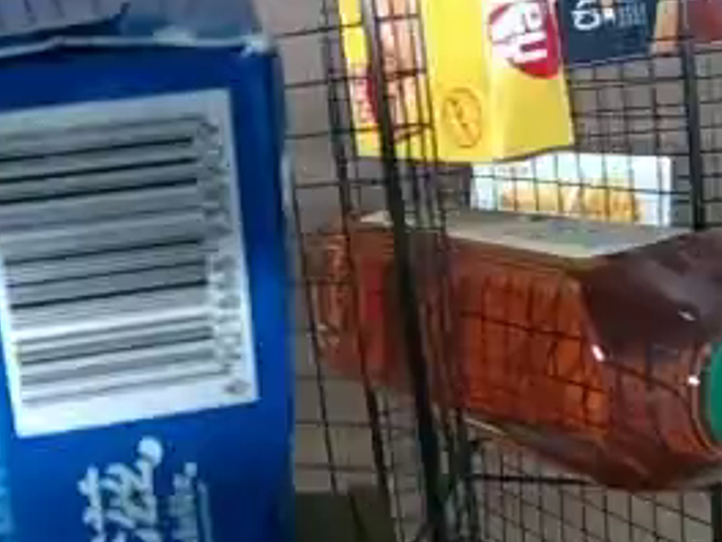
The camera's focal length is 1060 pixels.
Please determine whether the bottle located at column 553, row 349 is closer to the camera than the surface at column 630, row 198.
yes
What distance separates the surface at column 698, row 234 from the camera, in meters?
The camera is 0.338 m from the surface at column 698, row 234.
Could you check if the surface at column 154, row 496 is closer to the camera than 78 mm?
no
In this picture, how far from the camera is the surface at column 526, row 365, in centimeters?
That's 33.1 cm.
